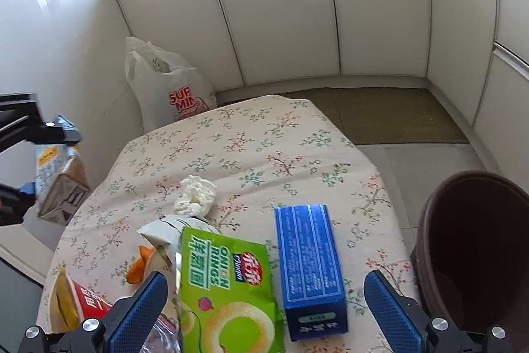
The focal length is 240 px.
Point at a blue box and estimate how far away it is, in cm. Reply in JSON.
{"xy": [310, 265], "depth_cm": 21.7}
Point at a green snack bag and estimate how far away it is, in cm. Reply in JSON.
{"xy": [224, 300], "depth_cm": 20.3}
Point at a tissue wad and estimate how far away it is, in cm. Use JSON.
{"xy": [194, 196], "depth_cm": 34.2}
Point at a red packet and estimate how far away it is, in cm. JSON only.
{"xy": [86, 302], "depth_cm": 19.8}
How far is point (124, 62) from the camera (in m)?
0.693
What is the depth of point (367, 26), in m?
0.667
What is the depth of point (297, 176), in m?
0.337
